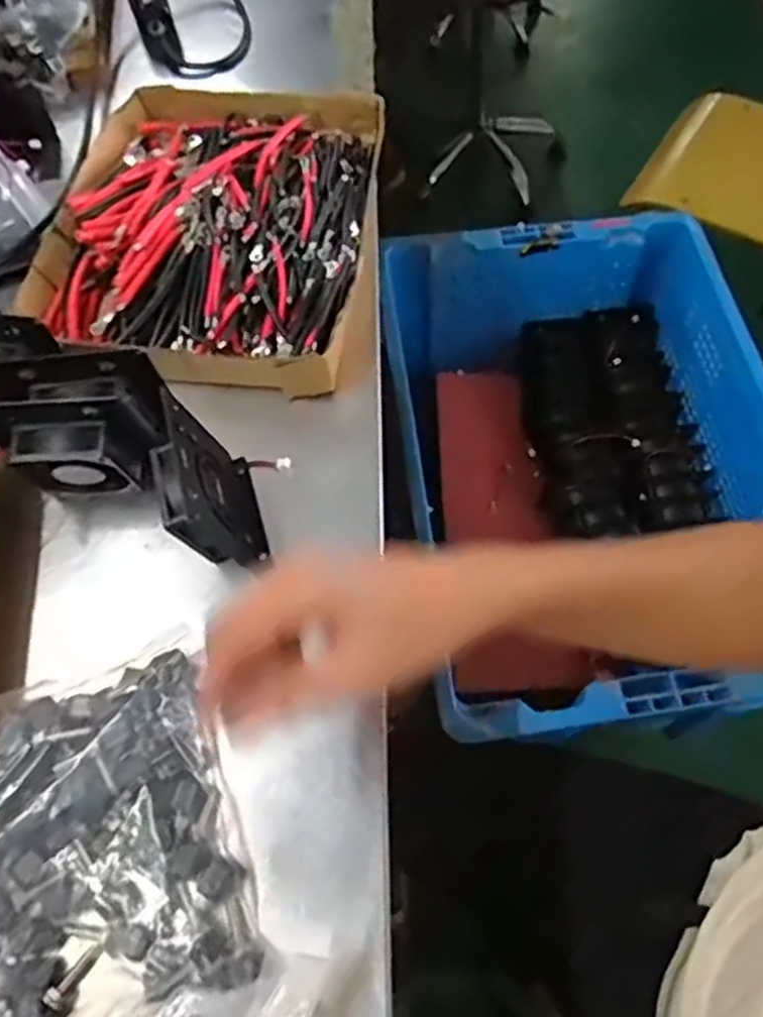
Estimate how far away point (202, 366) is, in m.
0.564
